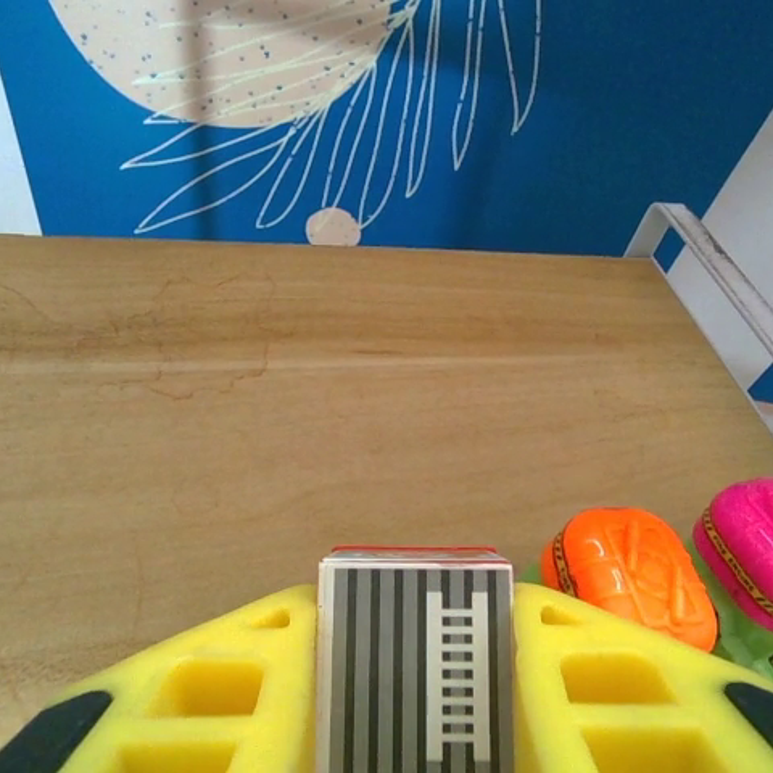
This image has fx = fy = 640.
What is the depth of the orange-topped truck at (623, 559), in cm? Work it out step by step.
Actual size: about 2.7 cm
Edges: (559, 533), (707, 594)
Size in pixels = sqrt((707 - 559)^2 + (594 - 533)^2) = 160 px
Depth = focal length * actual size / size in pixels = 640 * 2.7 / 160 = 10.8 cm
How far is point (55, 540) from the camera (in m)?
0.127
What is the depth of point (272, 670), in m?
0.069
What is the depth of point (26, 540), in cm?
12.6
